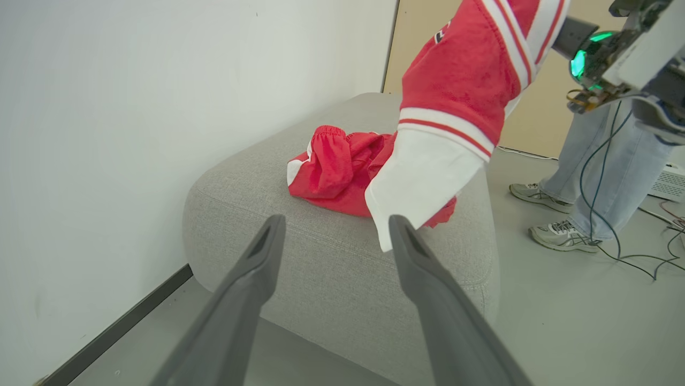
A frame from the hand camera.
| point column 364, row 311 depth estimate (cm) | 36.0 |
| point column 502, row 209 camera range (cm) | 110.5 |
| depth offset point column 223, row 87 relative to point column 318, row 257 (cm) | 20.3 |
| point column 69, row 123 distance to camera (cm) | 34.3 |
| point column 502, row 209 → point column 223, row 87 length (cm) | 112.9 |
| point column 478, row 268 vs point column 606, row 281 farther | point column 606, row 281 |
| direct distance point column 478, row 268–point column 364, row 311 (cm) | 16.3 |
